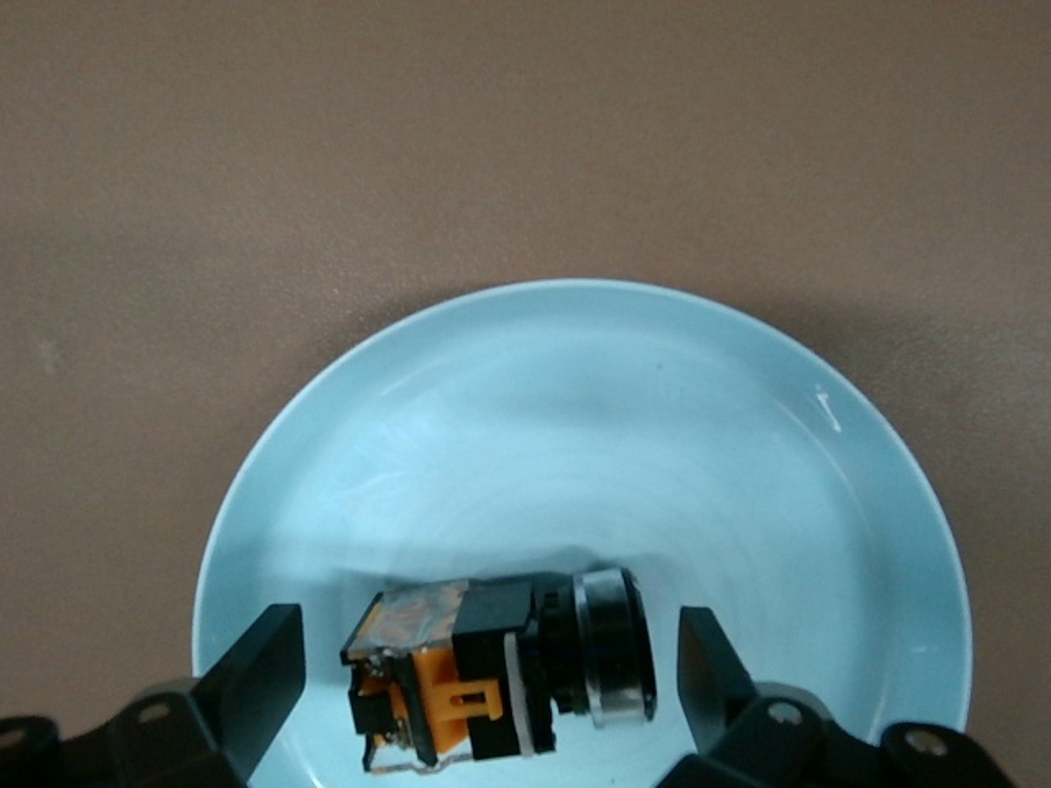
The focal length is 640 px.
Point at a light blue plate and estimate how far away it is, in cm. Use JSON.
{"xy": [546, 426], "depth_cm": 15.9}
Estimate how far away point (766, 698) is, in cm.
11.0
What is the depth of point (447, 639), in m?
0.137
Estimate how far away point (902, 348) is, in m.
0.161
